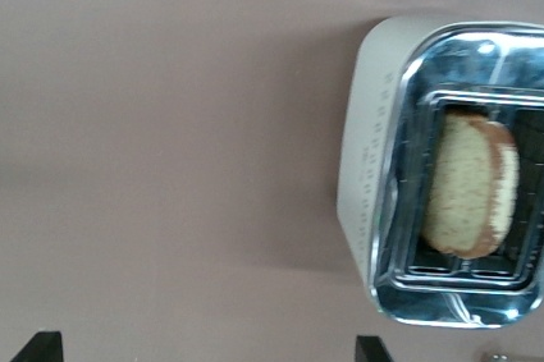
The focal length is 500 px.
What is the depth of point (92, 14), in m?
0.506
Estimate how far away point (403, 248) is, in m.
0.397
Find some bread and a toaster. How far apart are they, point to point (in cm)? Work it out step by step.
Bread: pixel (469, 211), depth ≈ 35.0 cm
Toaster: pixel (534, 79), depth ≈ 34.6 cm
Offset in the image plane ≈ 10.3 cm
Depth offset = 35.0 − 34.6 = 0.4 cm
Total distance = √(offset in the image plane² + depth offset²) = √(10.3² + 0.4²) = 10.3 cm
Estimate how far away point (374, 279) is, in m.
0.406
